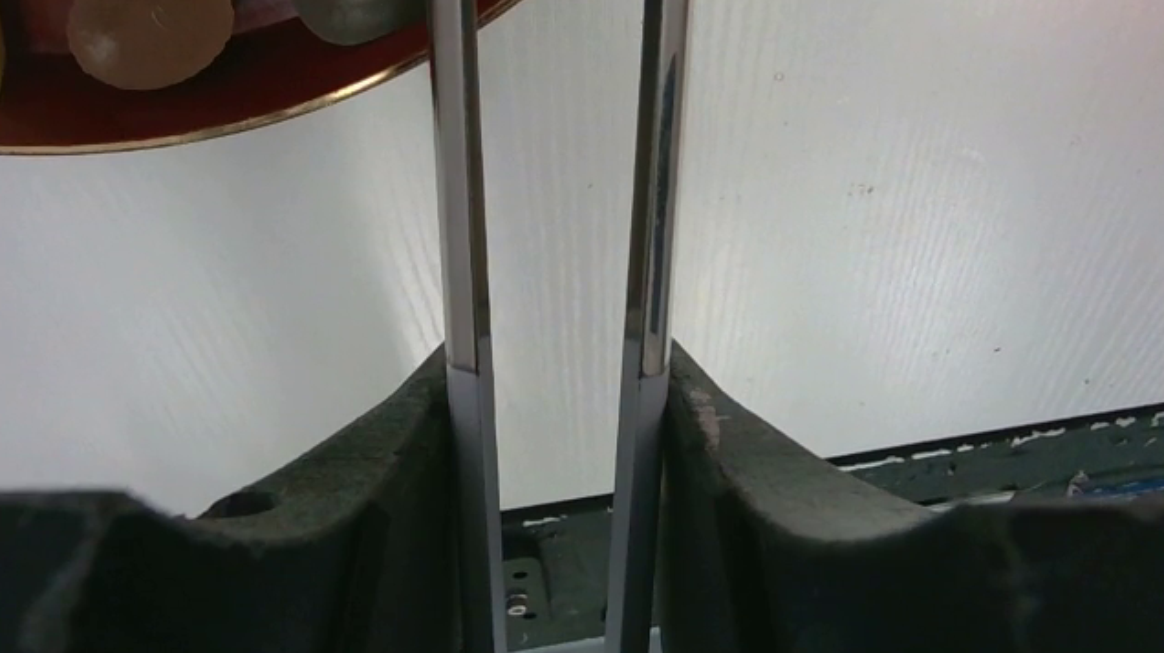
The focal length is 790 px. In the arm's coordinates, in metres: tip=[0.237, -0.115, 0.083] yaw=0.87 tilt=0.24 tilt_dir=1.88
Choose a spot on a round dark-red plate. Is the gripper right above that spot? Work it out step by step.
Round dark-red plate: at (2, 127)
Spot straight below the gripper: (523, 134)
Gap right in the image ≈ -0.108 m
Gap up in the image ≈ 0.025 m
Image right, in the arm's axes = (cos(yaw), sin(yaw)) = (cos(0.87), sin(0.87)) = (0.645, 0.764)
Image up, in the arm's axes = (-sin(yaw), cos(yaw)) = (-0.764, 0.645)
Move = gap right · image right + gap up · image up = -0.108 · (0.645, 0.764) + 0.025 · (-0.764, 0.645) = (-0.089, -0.066) m
New position = tip + move = (0.237, -0.115) + (-0.089, -0.066) = (0.148, -0.181) m
Distance to move = √((-0.089)² + (-0.066)²) = 0.111 m
Lined up (within 0.02 m)? 0.111 ≥ 0.02, so no
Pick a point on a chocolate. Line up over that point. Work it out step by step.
Chocolate: at (156, 19)
Spot straight below the gripper: (523, 134)
Gap right in the image ≈ -0.072 m
Gap up in the image ≈ 0.045 m
Image right, in the arm's axes = (cos(yaw), sin(yaw)) = (cos(0.87), sin(0.87)) = (0.645, 0.764)
Image up, in the arm's axes = (-sin(yaw), cos(yaw)) = (-0.764, 0.645)
Move = gap right · image right + gap up · image up = -0.072 · (0.645, 0.764) + 0.045 · (-0.764, 0.645) = (-0.081, -0.026) m
New position = tip + move = (0.237, -0.115) + (-0.081, -0.026) = (0.156, -0.141) m
Distance to move = √((-0.081)² + (-0.026)²) = 0.085 m
Lined up before moving (within 0.02 m)? 0.085 ≥ 0.02, so no
